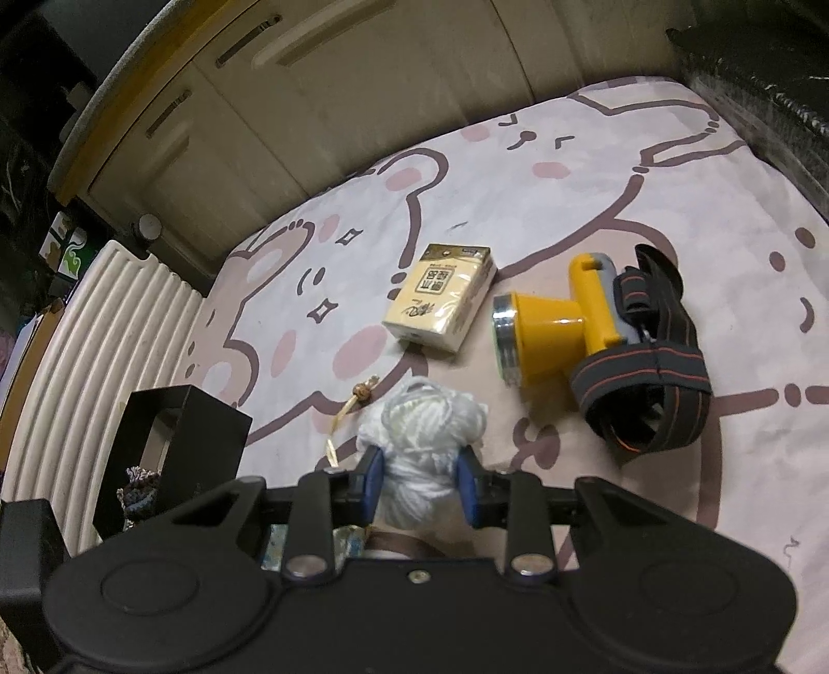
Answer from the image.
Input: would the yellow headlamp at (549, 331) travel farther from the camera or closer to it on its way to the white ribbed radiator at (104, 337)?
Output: farther
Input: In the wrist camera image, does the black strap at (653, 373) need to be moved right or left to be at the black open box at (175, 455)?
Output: left
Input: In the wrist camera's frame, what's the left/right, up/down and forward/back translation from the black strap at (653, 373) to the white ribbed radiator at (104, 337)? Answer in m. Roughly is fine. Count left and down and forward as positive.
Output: (+0.52, -0.03, +0.26)
